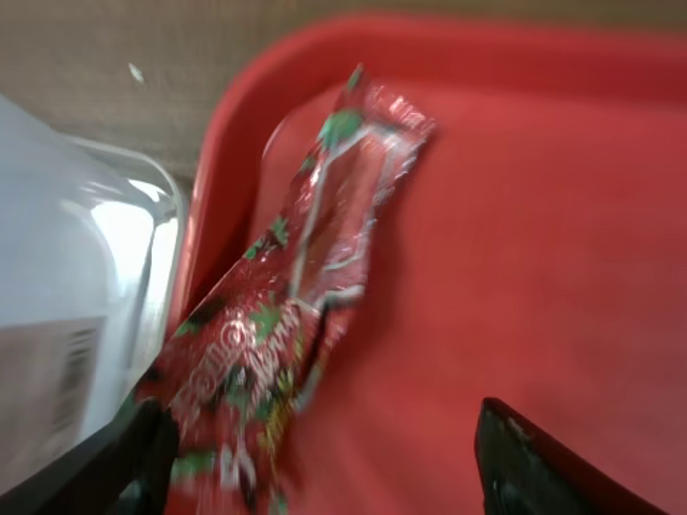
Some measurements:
Depth to the surface at <684, 135>, please. Answer in mm. Answer: 150 mm.
Depth to the red candy wrapper @ <298, 288>, please. Answer in mm. Answer: 136 mm.
Depth to the surface at <183, 477>, please. Answer in mm. Answer: 129 mm.
Depth to the surface at <153, 309>, please. Answer in mm. Answer: 151 mm.
Depth to the surface at <79, 282>, please. Answer in mm. Answer: 161 mm.
Depth to the surface at <576, 351>, please. Answer in mm. Answer: 145 mm.
Depth to the surface at <607, 26>, please. Answer in mm. Answer: 160 mm.
